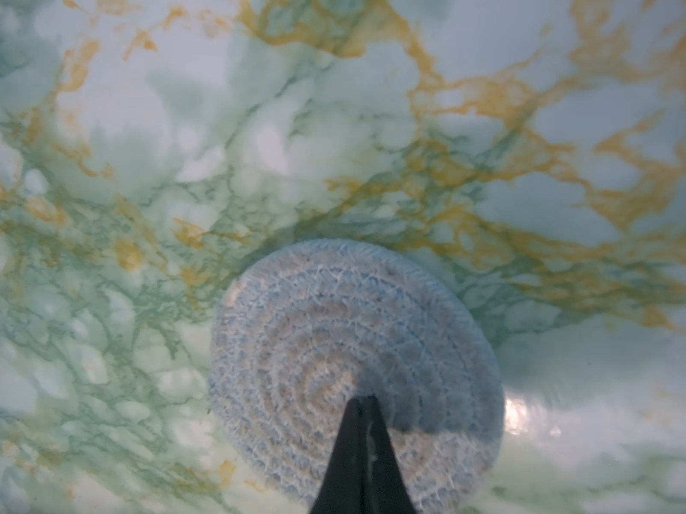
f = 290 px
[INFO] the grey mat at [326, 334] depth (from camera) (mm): 94
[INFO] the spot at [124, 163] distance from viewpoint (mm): 113
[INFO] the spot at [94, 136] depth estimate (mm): 115
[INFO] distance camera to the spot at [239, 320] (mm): 106
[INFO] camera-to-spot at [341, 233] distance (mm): 91
